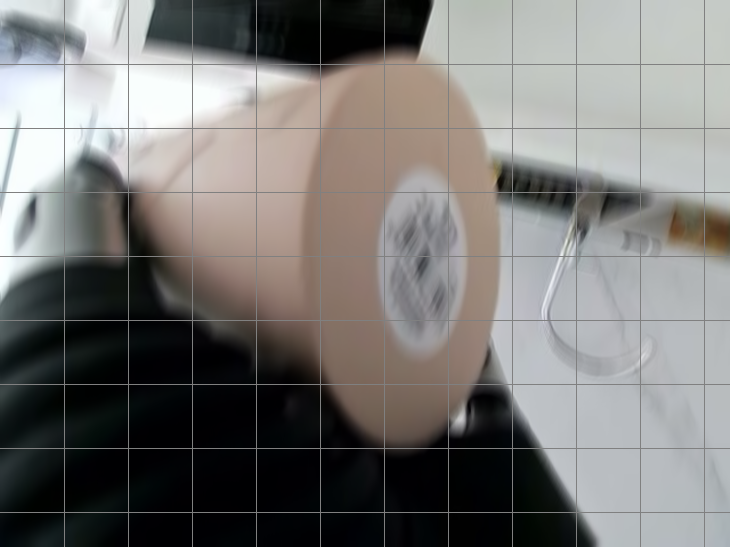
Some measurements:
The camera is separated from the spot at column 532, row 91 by 46 centimeters.
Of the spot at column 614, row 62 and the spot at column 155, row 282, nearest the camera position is the spot at column 155, row 282.
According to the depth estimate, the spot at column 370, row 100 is 7 centimeters from the camera.
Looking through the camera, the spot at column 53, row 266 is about 7 centimeters away.
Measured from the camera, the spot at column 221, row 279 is 7 centimeters away.
